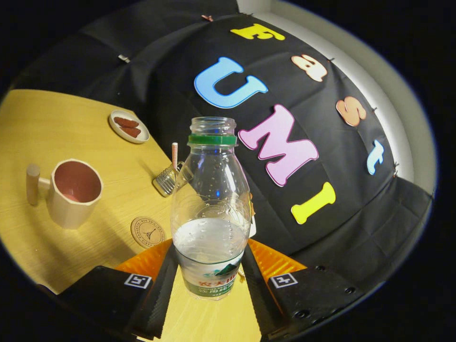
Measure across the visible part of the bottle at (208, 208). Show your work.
Physical size ≈ 5.3 cm
Opposite edges: (172, 208), (250, 208)
Size in pixels = 250 - 172 = 78 px
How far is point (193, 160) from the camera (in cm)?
9.7
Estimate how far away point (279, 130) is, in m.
0.627
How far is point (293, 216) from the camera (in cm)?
69.5
